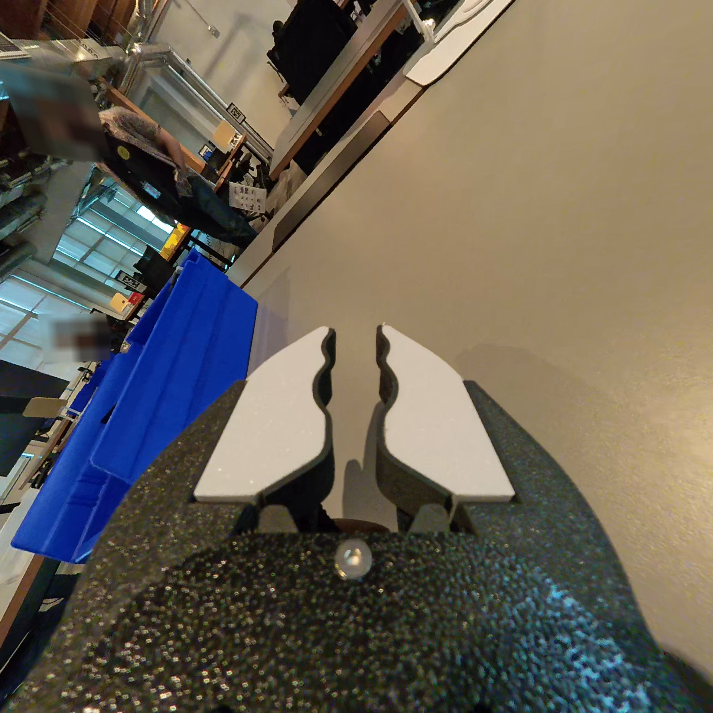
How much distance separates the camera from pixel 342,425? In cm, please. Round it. Estimated at 20 cm.
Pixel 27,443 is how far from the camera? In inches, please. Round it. Estimated at 170 in.
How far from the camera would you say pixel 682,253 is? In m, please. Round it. Estimated at 0.11 m.
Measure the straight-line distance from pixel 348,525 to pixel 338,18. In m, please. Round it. ~3.56 m
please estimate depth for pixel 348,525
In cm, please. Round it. That's 16 cm.
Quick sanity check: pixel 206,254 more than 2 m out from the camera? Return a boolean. True
